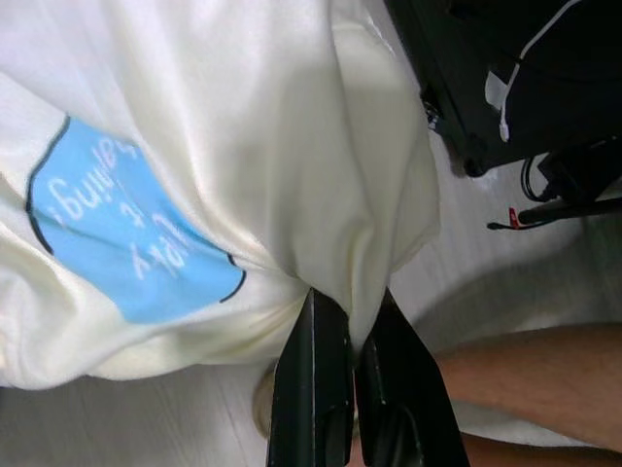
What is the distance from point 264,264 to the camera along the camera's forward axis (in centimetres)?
9.7

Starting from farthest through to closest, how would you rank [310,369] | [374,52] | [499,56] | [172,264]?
[499,56], [172,264], [374,52], [310,369]

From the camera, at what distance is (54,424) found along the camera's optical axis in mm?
544

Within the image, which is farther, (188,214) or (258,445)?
(258,445)

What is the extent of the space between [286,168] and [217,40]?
0.112ft

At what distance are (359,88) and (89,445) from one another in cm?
65.3

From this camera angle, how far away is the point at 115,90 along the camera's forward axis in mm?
110

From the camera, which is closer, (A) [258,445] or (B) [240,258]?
(B) [240,258]

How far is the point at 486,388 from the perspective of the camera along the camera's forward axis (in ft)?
1.579

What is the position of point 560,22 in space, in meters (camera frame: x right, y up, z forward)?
(0.276, 0.223, 0.442)

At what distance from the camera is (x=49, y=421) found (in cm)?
54.3

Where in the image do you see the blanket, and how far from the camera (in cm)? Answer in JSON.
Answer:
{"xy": [194, 98], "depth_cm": 9.4}

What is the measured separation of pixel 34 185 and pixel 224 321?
0.082 metres

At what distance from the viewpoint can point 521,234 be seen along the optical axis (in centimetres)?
83.2

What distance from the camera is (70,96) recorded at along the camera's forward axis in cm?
12.3

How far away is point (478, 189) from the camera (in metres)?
0.800

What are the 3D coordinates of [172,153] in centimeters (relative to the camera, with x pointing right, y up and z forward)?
(-3.5, 1.8, 10.0)
